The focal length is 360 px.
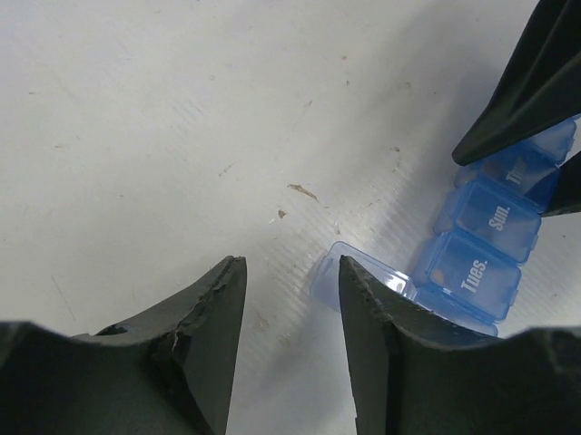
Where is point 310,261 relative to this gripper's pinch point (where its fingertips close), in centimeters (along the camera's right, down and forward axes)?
(1.0, 0.2, 2.3)

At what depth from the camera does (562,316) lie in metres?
0.175

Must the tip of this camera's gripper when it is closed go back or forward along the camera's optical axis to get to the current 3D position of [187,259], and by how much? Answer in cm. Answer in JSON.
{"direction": "forward", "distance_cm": 1.9}

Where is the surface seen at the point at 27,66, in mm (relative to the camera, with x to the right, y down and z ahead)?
(-140, -83, 188)

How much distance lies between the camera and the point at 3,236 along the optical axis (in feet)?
0.541

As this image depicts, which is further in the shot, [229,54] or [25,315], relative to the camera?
[229,54]

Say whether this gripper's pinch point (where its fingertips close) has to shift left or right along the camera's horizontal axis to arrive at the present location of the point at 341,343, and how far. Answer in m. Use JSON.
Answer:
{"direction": "right", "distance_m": 0.023}

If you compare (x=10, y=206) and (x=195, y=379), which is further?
(x=10, y=206)

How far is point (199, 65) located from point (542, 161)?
18.3 cm

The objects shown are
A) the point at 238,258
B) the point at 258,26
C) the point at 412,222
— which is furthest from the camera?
the point at 258,26

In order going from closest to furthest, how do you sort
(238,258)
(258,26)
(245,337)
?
(238,258)
(245,337)
(258,26)

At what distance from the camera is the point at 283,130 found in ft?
0.621

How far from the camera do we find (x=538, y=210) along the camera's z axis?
16.4cm

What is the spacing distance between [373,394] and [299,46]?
0.611ft

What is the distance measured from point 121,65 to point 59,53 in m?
0.034

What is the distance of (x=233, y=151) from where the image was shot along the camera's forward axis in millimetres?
184

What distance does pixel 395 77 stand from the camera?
20.3 centimetres

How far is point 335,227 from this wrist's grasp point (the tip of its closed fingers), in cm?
3.9

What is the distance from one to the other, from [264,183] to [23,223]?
11.6 centimetres

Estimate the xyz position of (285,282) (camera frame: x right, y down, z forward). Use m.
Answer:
(-0.003, 0.029, 0.169)

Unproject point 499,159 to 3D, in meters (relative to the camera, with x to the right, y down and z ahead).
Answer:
(0.099, -0.029, 0.166)

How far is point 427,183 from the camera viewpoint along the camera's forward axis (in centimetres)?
18.8

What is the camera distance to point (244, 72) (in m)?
0.197

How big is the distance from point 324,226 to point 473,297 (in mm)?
74

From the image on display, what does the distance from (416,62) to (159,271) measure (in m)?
0.183

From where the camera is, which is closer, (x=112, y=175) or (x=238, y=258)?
(x=238, y=258)

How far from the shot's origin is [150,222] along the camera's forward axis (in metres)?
0.172
